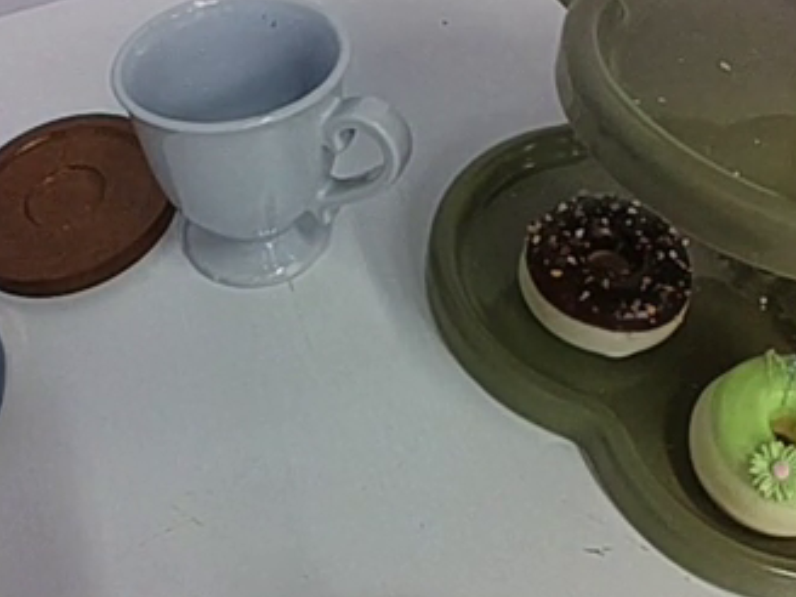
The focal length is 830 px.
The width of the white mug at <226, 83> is 3.2 inches.
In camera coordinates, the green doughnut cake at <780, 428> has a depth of 10.8 inches.
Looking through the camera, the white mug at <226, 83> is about 12.5 inches away.
